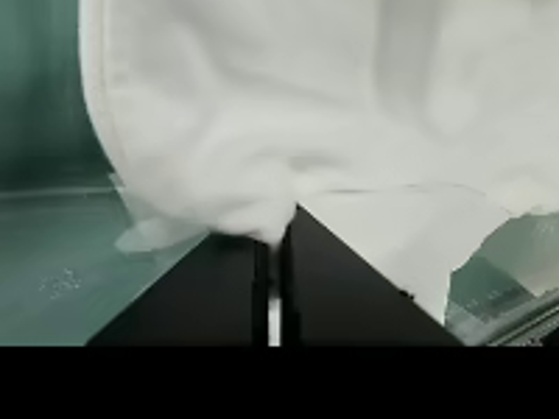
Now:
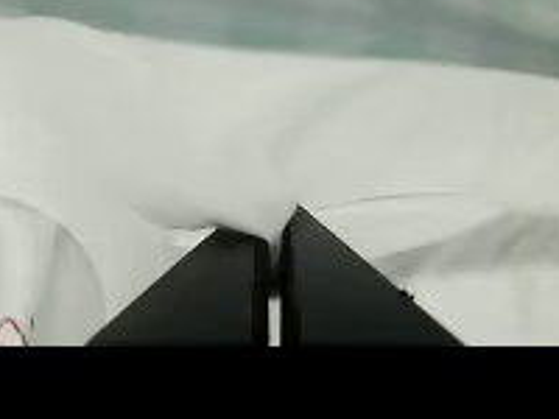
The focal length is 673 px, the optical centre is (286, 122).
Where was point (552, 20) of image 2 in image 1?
out of view
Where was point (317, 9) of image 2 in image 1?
out of view
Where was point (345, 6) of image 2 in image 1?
out of view
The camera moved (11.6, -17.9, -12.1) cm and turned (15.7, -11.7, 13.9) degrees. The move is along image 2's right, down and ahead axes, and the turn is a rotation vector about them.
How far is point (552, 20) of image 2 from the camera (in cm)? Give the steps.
In image 1: out of view, so can't triangulate
Depth ~ 39.5 cm
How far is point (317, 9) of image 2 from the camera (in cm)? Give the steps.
In image 1: out of view, so can't triangulate
Depth ~ 29.4 cm
